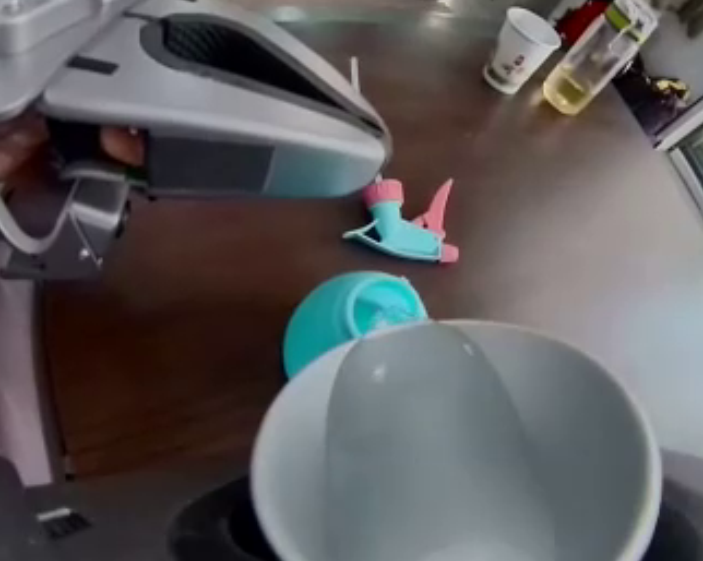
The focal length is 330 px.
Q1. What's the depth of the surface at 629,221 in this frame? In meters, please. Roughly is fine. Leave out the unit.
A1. 0.31

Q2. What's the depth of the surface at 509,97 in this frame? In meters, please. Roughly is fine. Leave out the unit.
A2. 0.35

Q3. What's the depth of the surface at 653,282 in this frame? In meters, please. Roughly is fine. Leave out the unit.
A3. 0.29

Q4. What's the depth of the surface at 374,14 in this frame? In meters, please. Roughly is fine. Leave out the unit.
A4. 1.68

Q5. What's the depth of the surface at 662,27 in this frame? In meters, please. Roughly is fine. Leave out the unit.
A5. 1.10

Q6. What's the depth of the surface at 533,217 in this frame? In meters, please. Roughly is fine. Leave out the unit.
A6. 0.29

